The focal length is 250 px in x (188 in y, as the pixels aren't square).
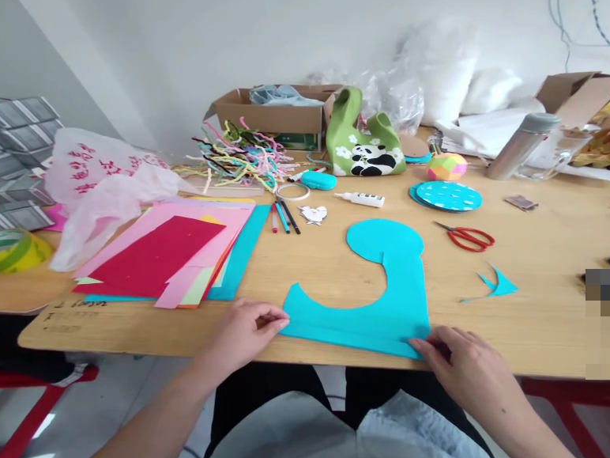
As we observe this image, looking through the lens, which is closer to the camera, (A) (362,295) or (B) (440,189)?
(A) (362,295)

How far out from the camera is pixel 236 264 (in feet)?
1.470

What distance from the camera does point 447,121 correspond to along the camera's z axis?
3.111 ft

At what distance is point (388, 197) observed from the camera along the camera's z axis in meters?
0.608

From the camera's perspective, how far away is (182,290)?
0.406 metres

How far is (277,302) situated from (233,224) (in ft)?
0.800

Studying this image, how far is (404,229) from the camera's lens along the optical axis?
0.507 meters

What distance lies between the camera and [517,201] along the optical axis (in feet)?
1.868

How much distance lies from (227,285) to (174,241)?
0.180 metres

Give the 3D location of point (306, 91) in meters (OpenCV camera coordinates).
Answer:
(0.009, -0.650, 0.892)

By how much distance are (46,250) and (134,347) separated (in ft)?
1.168

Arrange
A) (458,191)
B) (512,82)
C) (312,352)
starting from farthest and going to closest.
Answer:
(512,82) → (458,191) → (312,352)

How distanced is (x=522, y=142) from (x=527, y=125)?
0.055 metres

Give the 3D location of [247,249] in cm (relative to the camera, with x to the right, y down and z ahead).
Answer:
(-10.9, 5.4, 47.7)

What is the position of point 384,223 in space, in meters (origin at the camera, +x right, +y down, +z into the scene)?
(0.173, -0.015, 0.526)

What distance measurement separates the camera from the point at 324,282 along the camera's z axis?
0.407 metres

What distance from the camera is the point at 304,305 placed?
377 millimetres

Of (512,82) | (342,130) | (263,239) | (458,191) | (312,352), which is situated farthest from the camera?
(512,82)

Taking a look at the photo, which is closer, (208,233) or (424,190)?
(208,233)

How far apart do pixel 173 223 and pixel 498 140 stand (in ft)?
3.219

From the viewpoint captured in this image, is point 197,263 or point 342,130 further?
point 342,130

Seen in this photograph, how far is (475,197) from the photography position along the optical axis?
1.857 feet

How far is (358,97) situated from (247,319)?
0.723m
